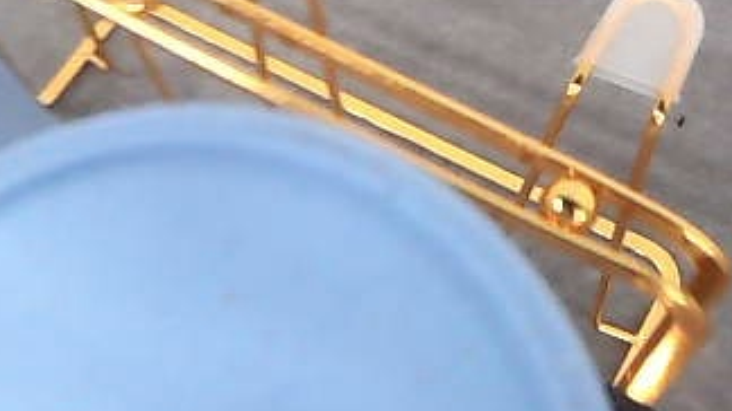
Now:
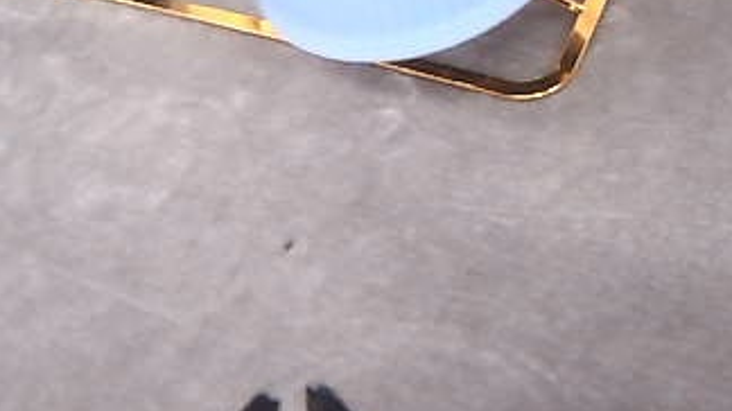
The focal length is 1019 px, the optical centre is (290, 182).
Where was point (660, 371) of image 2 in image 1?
out of view
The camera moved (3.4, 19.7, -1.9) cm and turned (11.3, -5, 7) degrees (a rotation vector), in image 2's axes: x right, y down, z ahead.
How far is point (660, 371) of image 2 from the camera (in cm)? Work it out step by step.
Match in image 1: out of view, so can't triangulate
Estimated depth ≈ 23.1 cm
